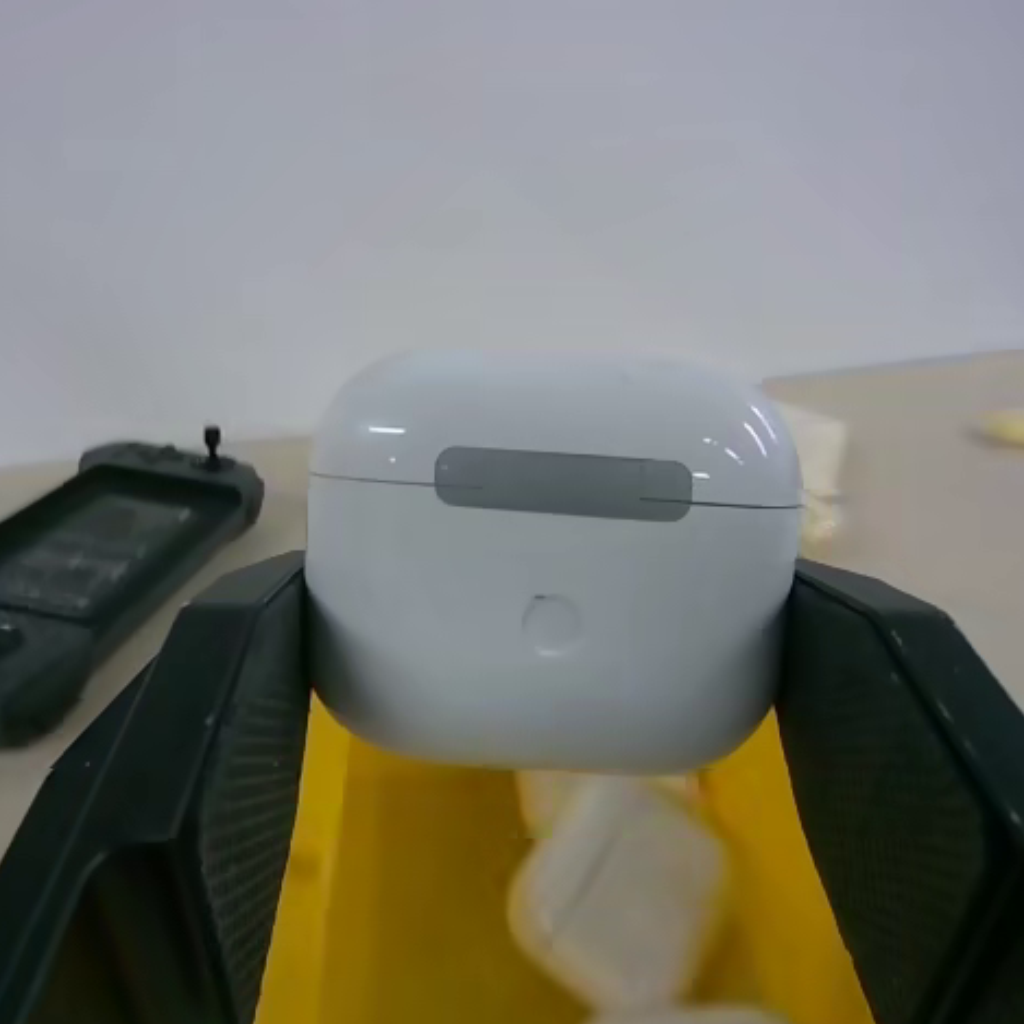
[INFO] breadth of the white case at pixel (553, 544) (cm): 5.0
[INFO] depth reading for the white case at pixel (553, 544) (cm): 8.6
